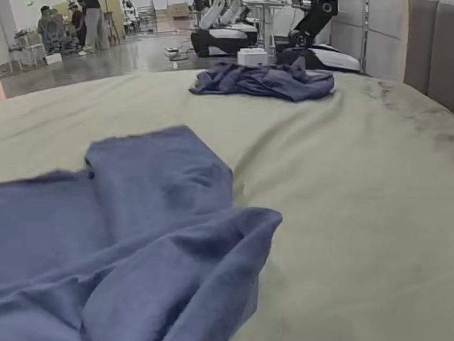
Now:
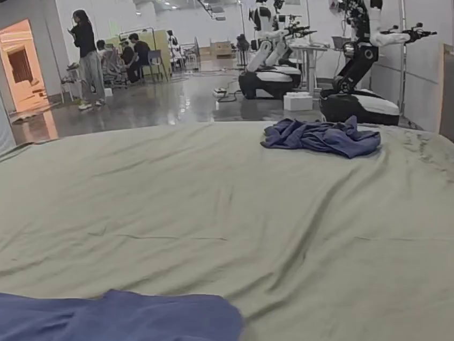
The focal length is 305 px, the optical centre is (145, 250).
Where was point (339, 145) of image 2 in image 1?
[281, 87]
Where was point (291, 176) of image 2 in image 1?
[218, 122]
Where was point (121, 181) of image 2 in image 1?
[21, 144]
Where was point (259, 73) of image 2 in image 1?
[212, 31]
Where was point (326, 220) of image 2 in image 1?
[255, 172]
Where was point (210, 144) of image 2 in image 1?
[132, 95]
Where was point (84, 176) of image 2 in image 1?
out of view
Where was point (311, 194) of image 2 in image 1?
[239, 140]
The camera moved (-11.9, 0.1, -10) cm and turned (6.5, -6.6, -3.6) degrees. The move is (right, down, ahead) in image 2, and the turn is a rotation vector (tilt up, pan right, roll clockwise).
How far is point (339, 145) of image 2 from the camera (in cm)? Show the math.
In image 1: (281, 87)
Lens distortion: too large to triangulate
Depth ≈ 68.3 cm
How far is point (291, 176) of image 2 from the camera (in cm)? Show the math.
In image 1: (218, 122)
Lens distortion: too large to triangulate
Depth ≈ 61.0 cm
